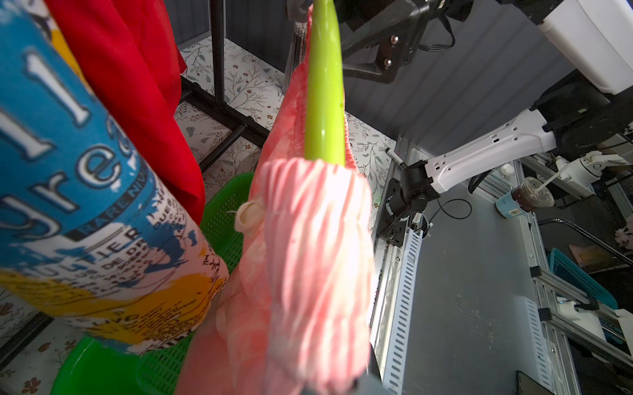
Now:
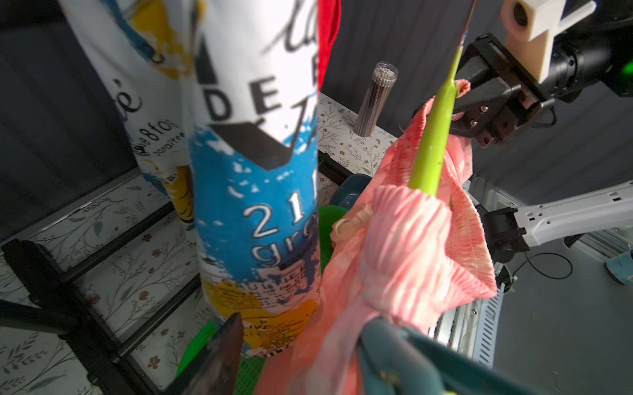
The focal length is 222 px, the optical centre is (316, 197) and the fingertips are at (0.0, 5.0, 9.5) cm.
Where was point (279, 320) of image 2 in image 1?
[146, 307]
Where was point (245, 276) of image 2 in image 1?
[20, 259]
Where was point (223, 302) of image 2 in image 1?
[33, 300]
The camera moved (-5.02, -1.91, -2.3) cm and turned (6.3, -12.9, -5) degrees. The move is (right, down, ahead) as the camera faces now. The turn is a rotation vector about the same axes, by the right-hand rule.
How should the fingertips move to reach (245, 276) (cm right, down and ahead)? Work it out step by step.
Same point in image 1: (20, 259)
Lens distortion: small
Without the rotation = (20, 259) rotated by (-6.3, 12.9, 5) degrees = (119, 250)
Parallax in x = 119 - 245 = -126 px
Pixels from centre = 119 - 316 = -197 px
Depth = (focal length × move right - pixels from centre × move ahead) / parallax = (222 × (-5.02) - (-197) × (-2.3)) / (-126) = (-1114.44 - 453.1) / (-126) = -1567.54 / (-126) = 12.4 cm
Right of the camera ≈ -4.0 cm
Down from the camera ≈ 4.2 cm
From the fingertips = (right, down, depth) - fingertips = (-4.0, 4.2, 12.4) - (0.0, 5.0, 9.5) = (-4.0, -0.8, 2.9) cm
Would closing now pinch that exact spot? no
